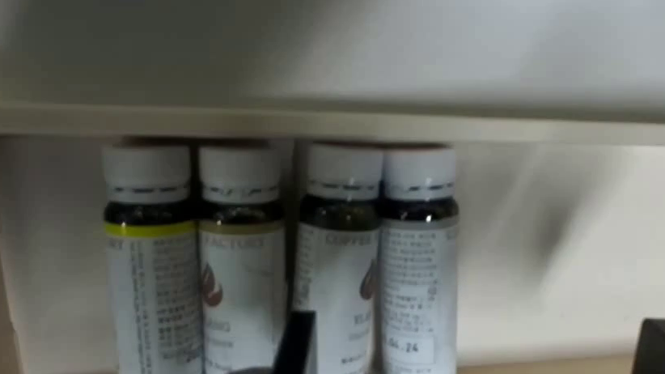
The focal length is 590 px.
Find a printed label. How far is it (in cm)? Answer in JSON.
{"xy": [334, 284], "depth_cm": 16.6}
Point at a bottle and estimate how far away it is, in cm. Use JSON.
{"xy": [150, 226], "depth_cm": 15.1}
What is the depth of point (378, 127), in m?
0.156
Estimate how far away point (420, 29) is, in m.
0.173
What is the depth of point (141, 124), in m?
0.143
